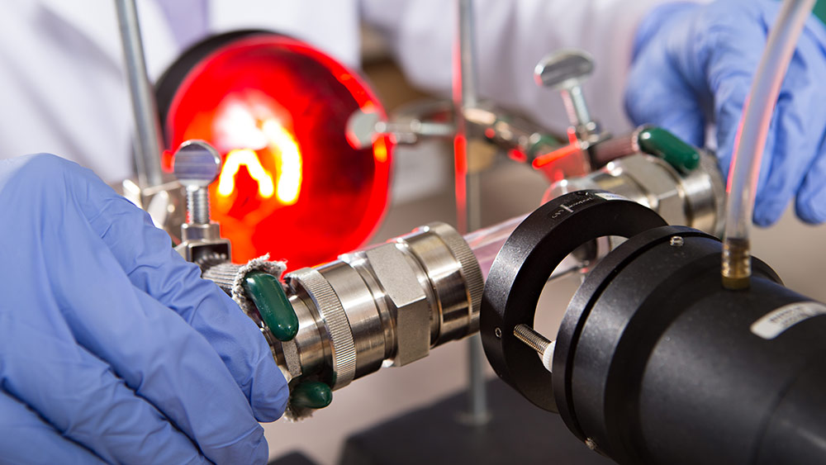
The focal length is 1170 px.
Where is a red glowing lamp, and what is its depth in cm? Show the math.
Location: (282, 147)
Opposite edges: (217, 41), (346, 251)
Size in the image = sqrt((346 - 217)^2 + (251 - 41)^2) = 246 px
Physical size ≈ 11.5 cm
Distance = focal length * physical size / size in the image = 1170 * 11.5 / 246 = 54.7 cm
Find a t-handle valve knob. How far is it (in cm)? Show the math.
Location: (197, 186)
Opposite edges: (194, 139), (201, 258)
Size in the image = sqrt((201 - 194)^2 + (258 - 139)^2) = 119 px
Physical size ≈ 4.3 cm
Distance = focal length * physical size / size in the image = 1170 * 4.3 / 119 = 42.3 cm
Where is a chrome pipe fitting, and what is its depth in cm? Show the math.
Location: (381, 306)
Opposite edges: (273, 353), (477, 263)
Size in the image = sqrt((477 - 273)^2 + (353 - 263)^2) = 223 px
Physical size ≈ 7.8 cm
Distance = focal length * physical size / size in the image = 1170 * 7.8 / 223 = 40.9 cm
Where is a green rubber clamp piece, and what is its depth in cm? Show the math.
Location: (272, 304)
Opposite edges: (251, 272), (292, 338)
Size in the image = sqrt((292 - 251)^2 + (338 - 272)^2) = 78 px
Physical size ≈ 2.5 cm
Distance = focal length * physical size / size in the image = 1170 * 2.5 / 78 = 37.5 cm
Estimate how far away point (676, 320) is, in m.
0.34
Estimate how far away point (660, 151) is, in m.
0.47
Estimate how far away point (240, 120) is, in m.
0.53
